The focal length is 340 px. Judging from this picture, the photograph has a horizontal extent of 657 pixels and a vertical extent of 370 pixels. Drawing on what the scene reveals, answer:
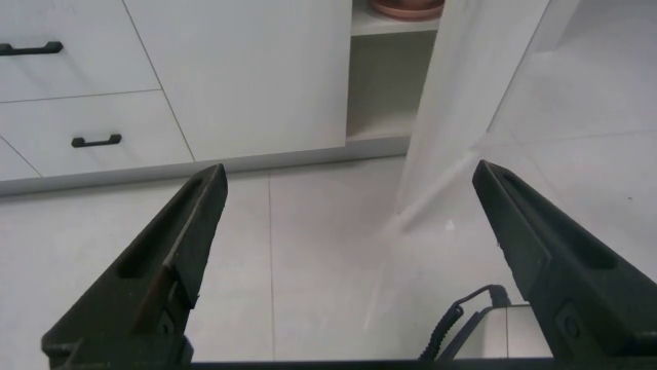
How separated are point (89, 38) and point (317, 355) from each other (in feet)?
2.381

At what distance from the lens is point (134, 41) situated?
59.9 cm

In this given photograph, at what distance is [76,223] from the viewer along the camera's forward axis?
85.4cm

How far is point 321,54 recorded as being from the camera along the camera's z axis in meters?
0.674

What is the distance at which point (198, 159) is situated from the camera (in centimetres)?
83.9

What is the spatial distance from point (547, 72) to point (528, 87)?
0.179 meters

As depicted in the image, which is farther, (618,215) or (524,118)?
(524,118)

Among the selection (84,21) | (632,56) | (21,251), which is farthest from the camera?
(632,56)

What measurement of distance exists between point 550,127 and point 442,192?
53.7 cm

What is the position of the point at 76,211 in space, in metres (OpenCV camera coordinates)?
(-0.656, 0.054, 0.875)

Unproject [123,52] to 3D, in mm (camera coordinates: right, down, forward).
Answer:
(-372, -254, 612)

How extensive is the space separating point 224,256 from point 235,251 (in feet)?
0.093

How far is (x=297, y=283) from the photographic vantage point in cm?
76.7

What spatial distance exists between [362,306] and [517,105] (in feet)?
3.122

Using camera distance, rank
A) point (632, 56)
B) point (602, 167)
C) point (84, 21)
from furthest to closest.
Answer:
1. point (632, 56)
2. point (602, 167)
3. point (84, 21)

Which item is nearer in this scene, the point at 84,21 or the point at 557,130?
the point at 84,21

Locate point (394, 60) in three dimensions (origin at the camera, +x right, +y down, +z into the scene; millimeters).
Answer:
(225, -426, 1091)

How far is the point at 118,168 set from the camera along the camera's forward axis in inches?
32.48

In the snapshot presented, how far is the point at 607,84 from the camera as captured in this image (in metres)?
1.317

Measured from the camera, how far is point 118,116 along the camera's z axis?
0.715m

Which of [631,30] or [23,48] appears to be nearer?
[23,48]

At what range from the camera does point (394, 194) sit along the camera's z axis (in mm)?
924

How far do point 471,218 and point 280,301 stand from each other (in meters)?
0.533
